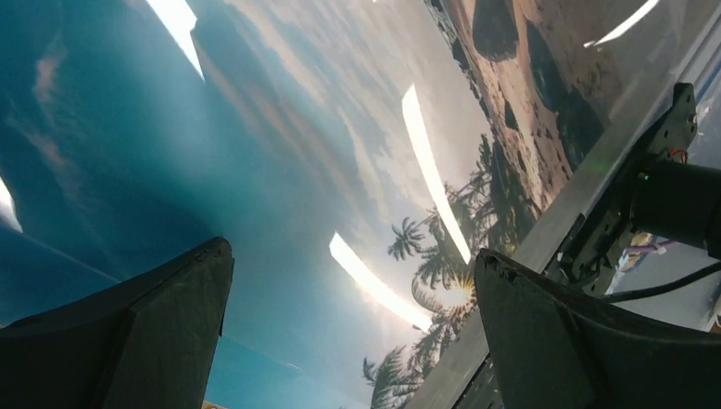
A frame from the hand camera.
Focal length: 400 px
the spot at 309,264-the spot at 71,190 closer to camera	the spot at 71,190
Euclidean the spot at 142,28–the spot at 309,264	11 centimetres
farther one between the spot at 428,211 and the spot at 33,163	the spot at 428,211
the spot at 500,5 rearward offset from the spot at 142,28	8 centimetres
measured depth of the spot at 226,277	14 centimetres
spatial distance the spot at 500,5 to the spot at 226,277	18 centimetres
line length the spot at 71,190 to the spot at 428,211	15 centimetres
